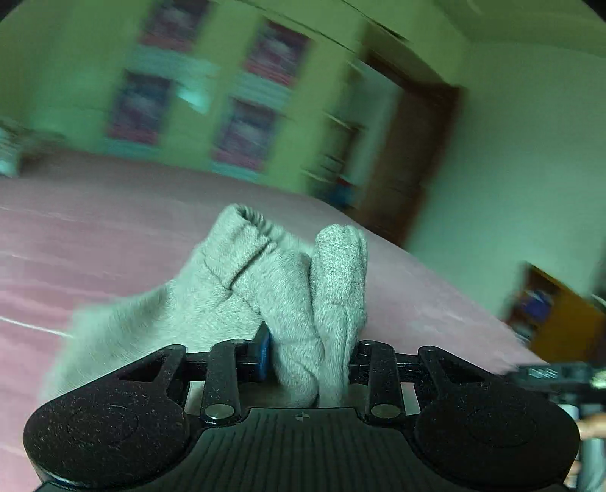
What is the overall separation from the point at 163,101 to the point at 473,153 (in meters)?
2.548

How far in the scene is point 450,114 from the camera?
2203mm

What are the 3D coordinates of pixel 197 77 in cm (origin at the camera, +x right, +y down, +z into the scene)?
(-65.0, -115.6, 140.7)

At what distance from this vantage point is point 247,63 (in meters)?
1.494

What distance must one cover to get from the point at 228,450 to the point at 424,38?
305.4cm

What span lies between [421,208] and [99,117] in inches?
107.42

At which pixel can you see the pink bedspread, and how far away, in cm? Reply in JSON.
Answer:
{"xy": [95, 242], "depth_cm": 36.1}

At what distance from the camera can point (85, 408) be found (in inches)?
1.90

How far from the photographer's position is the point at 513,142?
69.57 inches

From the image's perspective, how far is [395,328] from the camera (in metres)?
0.427

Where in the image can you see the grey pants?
[273,288]

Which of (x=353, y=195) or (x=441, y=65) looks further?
(x=353, y=195)

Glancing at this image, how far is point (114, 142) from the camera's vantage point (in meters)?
1.360

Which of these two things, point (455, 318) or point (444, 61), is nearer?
point (455, 318)

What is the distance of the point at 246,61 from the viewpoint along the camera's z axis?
148.0cm

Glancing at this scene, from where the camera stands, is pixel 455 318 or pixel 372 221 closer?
pixel 455 318

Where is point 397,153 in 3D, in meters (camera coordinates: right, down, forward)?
(1.020, -1.165, 2.774)

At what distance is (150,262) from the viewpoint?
37.8 centimetres

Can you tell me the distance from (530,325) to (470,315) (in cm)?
143.1
